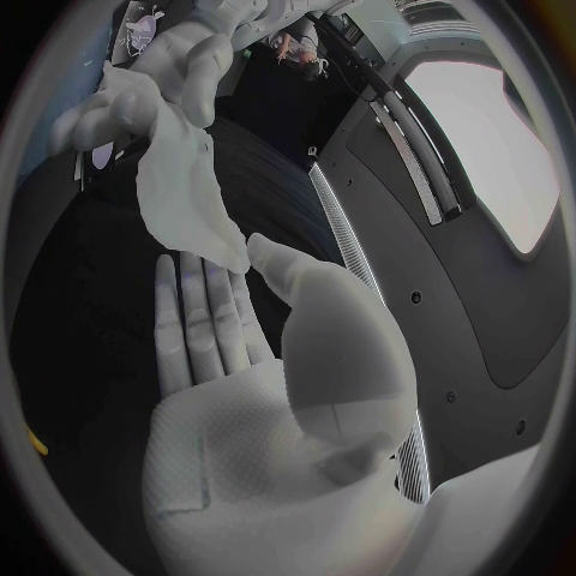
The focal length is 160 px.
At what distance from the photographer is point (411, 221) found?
114.7 centimetres

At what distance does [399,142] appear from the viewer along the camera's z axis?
299 millimetres

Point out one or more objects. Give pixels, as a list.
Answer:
- mask (181, 198)
